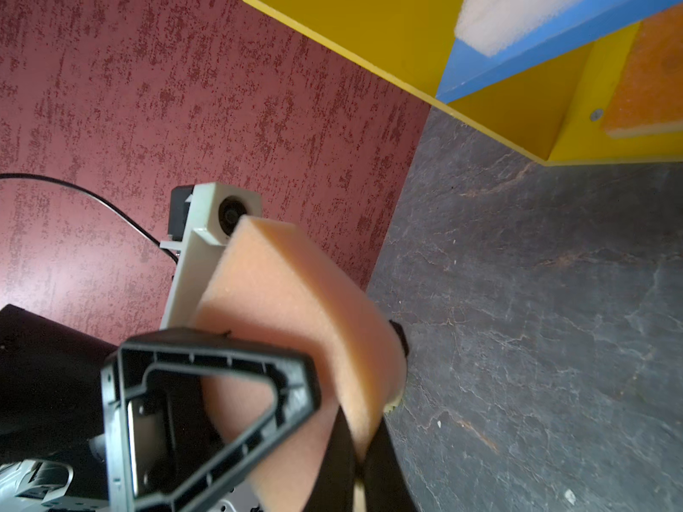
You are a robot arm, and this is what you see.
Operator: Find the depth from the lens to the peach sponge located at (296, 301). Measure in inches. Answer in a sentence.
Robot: The peach sponge located at (296, 301) is at a depth of 3.7 in.
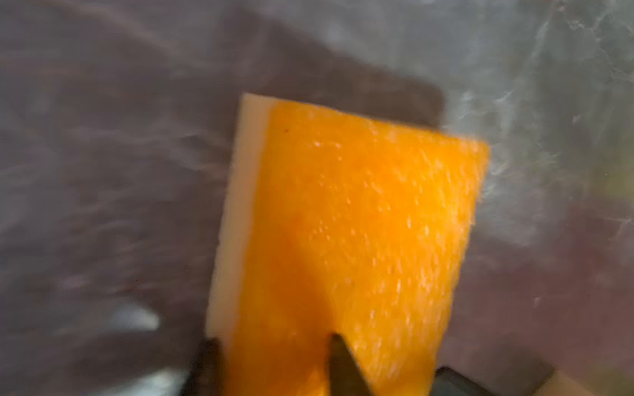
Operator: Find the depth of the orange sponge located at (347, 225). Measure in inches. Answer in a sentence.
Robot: The orange sponge located at (347, 225) is at a depth of 3.6 in.
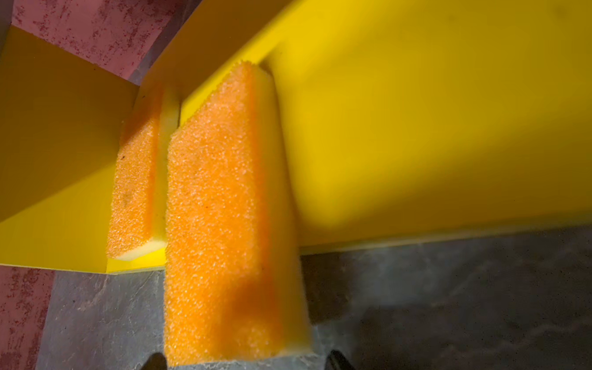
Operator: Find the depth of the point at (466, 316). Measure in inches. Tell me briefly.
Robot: The point at (466, 316) is at a depth of 3.5 in.
